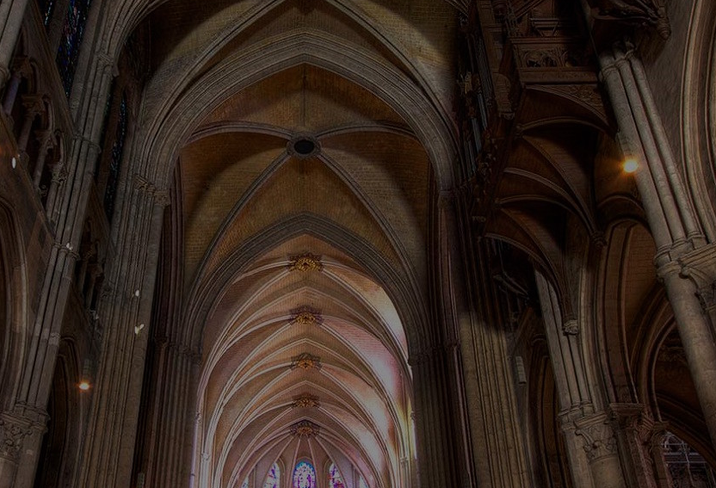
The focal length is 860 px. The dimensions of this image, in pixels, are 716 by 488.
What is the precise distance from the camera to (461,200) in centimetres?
1775

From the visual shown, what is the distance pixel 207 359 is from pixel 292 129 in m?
8.27

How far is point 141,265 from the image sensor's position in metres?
16.9

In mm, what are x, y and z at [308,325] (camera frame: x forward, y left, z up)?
(30420, 1811, -2916)

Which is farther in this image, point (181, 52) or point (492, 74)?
point (181, 52)

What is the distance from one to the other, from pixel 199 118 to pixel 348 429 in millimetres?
21206

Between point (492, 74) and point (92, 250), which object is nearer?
point (492, 74)

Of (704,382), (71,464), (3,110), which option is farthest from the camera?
(71,464)

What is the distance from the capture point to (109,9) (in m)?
15.9

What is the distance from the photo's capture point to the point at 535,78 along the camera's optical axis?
9.90 meters

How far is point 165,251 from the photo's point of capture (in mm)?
21989

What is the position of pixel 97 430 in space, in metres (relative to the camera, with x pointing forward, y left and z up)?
(14.51, 4.52, -3.23)

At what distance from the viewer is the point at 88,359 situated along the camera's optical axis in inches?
578

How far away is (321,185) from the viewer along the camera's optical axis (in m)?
24.0

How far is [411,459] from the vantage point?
29327 millimetres

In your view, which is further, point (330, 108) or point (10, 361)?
point (330, 108)

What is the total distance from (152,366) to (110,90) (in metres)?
7.74

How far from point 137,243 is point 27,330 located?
18.9 ft

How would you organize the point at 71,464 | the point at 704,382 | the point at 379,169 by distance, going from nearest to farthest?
the point at 704,382
the point at 71,464
the point at 379,169

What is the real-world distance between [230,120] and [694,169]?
14753 millimetres

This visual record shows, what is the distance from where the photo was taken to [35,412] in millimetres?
10998

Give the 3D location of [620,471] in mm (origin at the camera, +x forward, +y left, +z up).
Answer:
(11510, -3433, -3002)

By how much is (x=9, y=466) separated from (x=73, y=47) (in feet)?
24.3
